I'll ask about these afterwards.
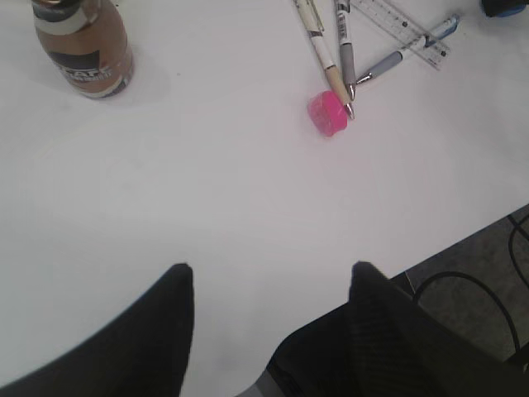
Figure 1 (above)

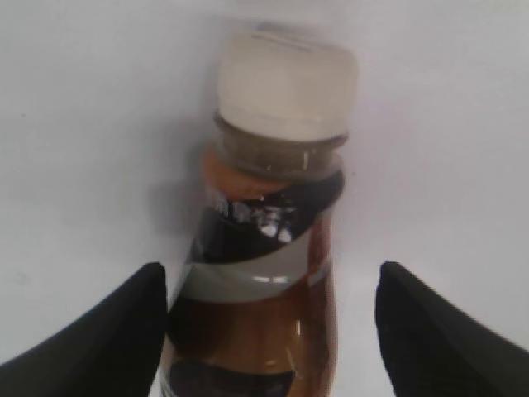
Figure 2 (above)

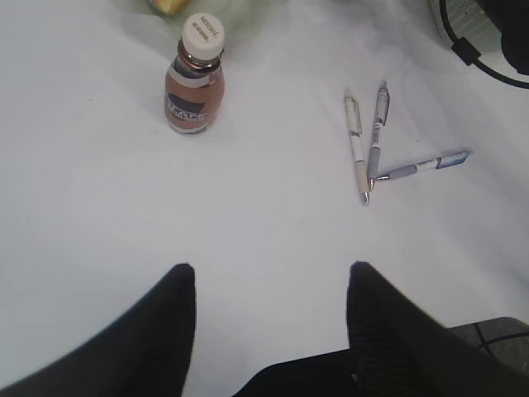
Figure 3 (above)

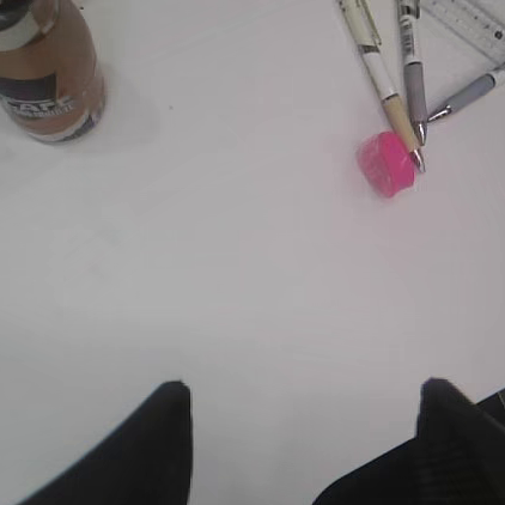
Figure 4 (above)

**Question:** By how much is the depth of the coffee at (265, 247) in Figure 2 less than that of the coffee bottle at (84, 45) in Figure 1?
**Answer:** 0.167 m

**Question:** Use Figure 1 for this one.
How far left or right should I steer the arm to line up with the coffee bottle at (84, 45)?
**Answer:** 0.121 m to the left

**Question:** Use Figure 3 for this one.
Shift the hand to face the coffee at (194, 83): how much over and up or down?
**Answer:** 0.065 m to the left, then 0.029 m up

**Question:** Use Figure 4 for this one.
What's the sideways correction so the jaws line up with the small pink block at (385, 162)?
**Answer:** 0.051 m to the right

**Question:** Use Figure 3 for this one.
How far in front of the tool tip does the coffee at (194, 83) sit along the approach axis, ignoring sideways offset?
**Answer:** 0.260 m

